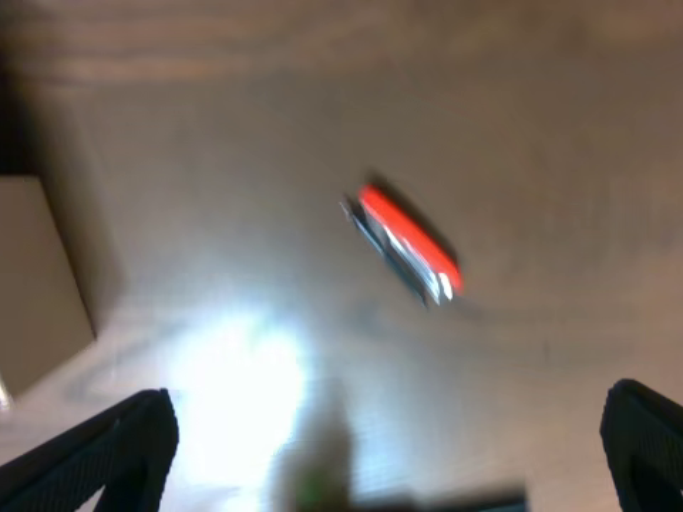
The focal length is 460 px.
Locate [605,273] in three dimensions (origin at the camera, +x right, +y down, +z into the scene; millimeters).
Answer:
(224, 15, 372)

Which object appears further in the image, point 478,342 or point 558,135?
point 478,342

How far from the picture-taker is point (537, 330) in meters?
0.380

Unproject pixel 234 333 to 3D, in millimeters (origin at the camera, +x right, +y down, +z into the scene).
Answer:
(-85, 62, 380)

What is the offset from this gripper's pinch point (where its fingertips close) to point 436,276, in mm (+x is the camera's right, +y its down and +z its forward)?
(66, -18, 261)

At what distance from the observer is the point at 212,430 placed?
396mm

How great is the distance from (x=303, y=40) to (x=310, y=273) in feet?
0.574

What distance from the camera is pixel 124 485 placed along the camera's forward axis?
8.5 cm

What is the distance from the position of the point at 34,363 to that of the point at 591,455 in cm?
44.8

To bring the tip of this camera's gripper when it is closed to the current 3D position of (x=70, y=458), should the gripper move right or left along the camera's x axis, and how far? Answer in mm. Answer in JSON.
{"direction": "left", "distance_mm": 48}

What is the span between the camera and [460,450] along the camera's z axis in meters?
0.400

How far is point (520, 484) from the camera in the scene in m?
0.407

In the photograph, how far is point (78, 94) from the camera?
347 millimetres

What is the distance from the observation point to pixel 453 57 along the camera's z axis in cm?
34.1

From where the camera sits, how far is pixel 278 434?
39.6 cm

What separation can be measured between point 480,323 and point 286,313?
0.526 feet

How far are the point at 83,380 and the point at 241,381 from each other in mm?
124

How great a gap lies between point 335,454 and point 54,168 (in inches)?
12.41

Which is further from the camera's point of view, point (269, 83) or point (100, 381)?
point (100, 381)

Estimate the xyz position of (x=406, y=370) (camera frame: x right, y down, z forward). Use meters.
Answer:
(0.055, 0.097, 0.387)

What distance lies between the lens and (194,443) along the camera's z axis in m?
0.398

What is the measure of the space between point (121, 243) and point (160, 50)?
146mm

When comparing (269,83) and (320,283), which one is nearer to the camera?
(269,83)

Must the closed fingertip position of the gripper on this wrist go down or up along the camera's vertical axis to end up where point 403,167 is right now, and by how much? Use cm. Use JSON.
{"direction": "up", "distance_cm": 10.4}

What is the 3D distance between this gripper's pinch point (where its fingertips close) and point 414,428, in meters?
0.328
